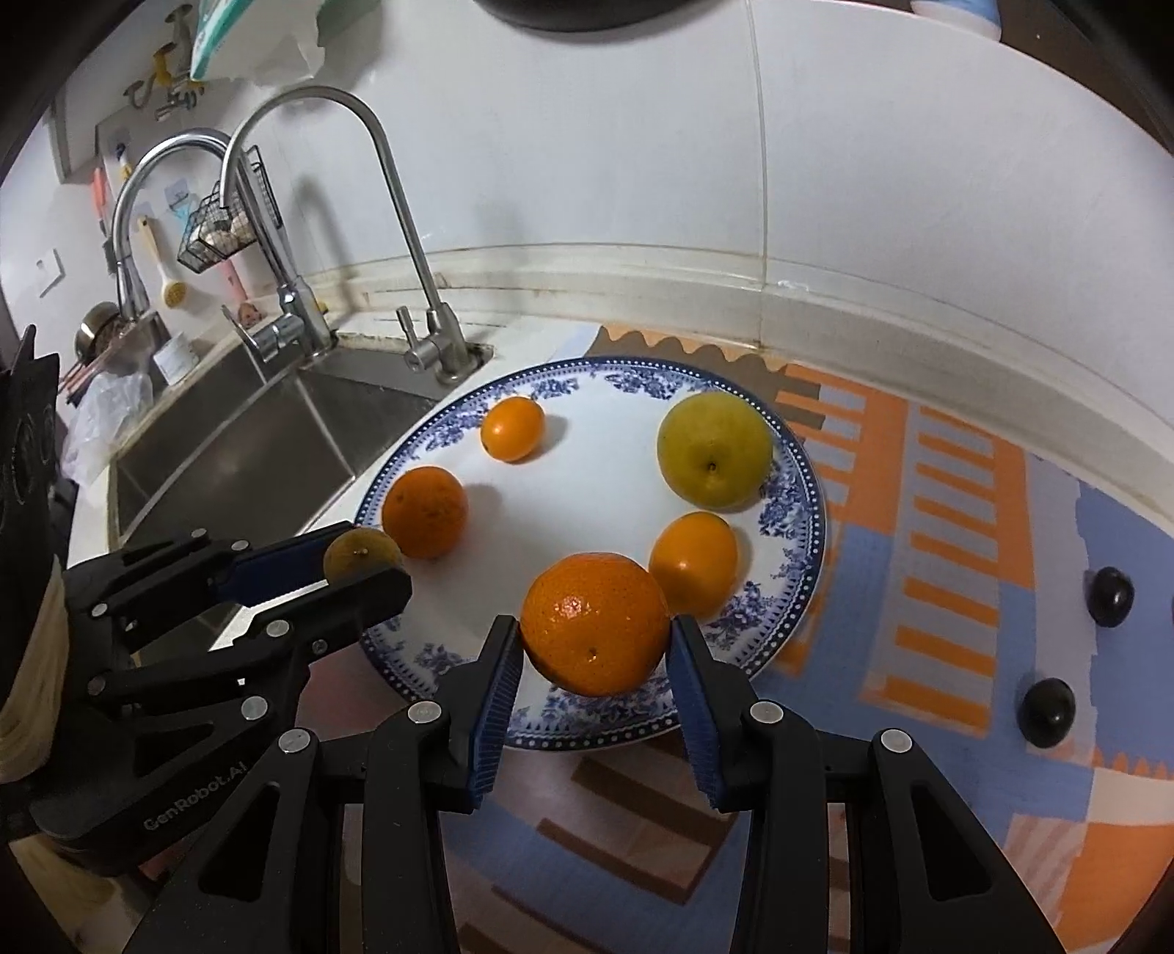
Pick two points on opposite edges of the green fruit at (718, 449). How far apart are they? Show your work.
Real span ≈ 4.7 cm
Edges: (657, 440), (771, 458)
Apparent span = √((771 - 657)² + (458 - 440)²) = 115 px
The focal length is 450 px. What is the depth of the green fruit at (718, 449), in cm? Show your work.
Depth = focal length · real span / apparent span = 450 · 4.7 / 115 = 18.4 cm
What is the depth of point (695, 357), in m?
0.270
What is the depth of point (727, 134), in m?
0.195
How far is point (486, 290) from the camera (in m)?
0.376
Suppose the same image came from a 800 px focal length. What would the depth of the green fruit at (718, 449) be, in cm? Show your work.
Depth = focal length · real span / apparent span = 800 · 4.7 / 115 = 32.7 cm
